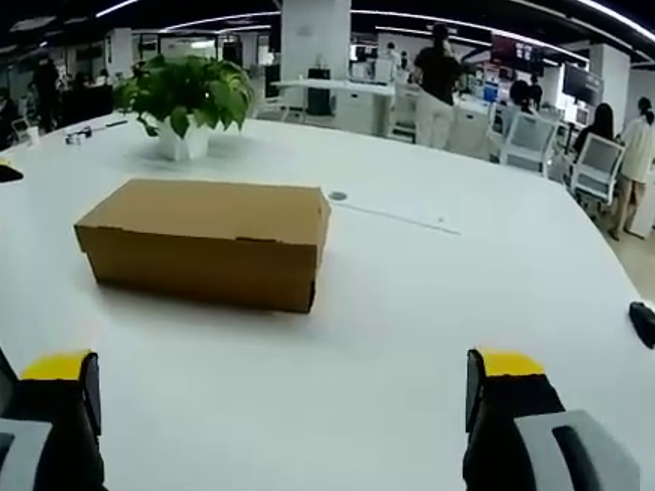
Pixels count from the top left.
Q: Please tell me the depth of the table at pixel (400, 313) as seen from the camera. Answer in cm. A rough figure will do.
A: 37cm
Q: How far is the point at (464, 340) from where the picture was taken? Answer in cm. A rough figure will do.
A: 34cm
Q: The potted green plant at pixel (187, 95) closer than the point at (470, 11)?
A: Yes
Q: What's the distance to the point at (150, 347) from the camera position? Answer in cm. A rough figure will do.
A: 28cm
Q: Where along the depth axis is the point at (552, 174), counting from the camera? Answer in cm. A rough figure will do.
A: 223cm
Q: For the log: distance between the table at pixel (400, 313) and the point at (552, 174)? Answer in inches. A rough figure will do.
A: 108in
